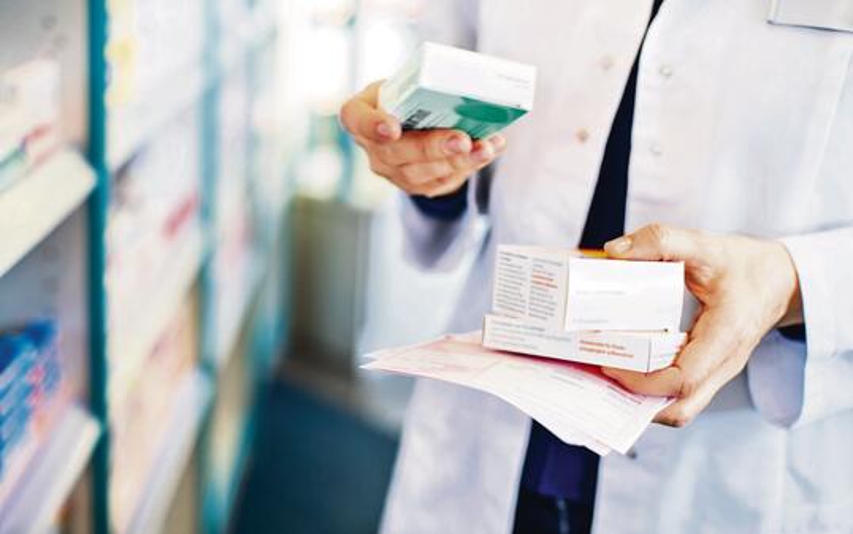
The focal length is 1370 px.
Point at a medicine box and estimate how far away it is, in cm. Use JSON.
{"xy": [585, 344], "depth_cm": 84.1}
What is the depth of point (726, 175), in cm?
91.6
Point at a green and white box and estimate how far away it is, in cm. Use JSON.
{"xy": [459, 91], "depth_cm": 80.4}
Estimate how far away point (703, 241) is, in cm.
84.9
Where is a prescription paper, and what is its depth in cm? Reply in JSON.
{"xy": [533, 389], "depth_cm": 82.9}
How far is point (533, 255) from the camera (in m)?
0.83
